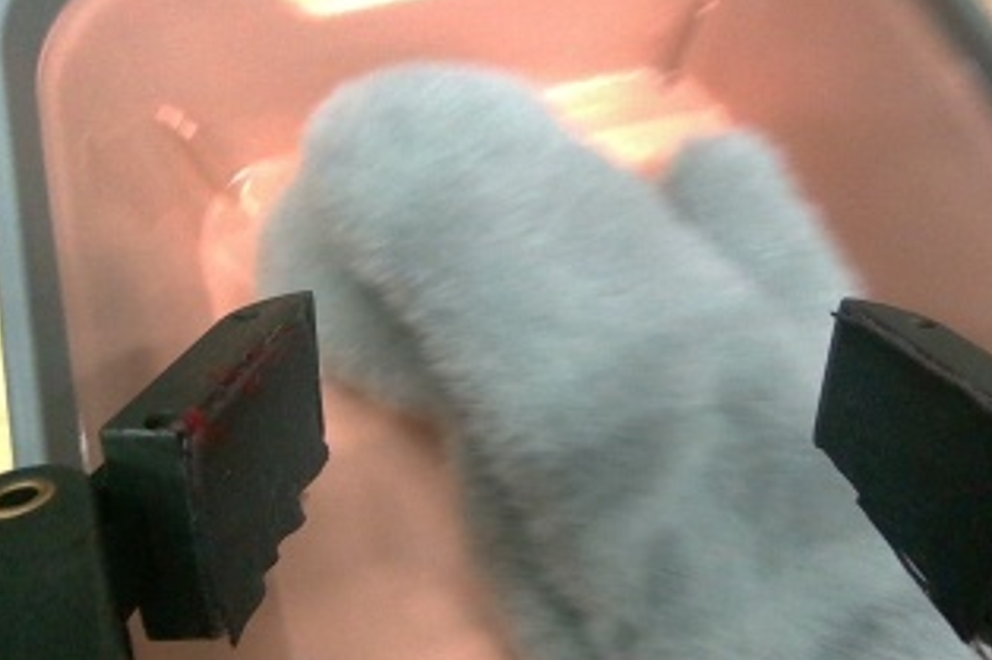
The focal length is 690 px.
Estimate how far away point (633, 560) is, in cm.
13.8
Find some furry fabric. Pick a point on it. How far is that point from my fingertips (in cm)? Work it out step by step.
Where the fingertips would meet: pixel (567, 361), depth ≈ 11.4 cm
Furry fabric: pixel (579, 311), depth ≈ 14.2 cm
Ahead = object depth − fingertip depth = 14.2 − 11.4 = 2.8 cm
Right of the fingertips ≈ 0.5 cm
Down from the fingertips ≈ -0.9 cm
Straight-line distance = √(ahead² + right² + down²) = √(2.8² + 0.5² + (-0.9)²) = 3.0 cm
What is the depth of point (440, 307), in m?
0.13
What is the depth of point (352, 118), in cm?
14.5
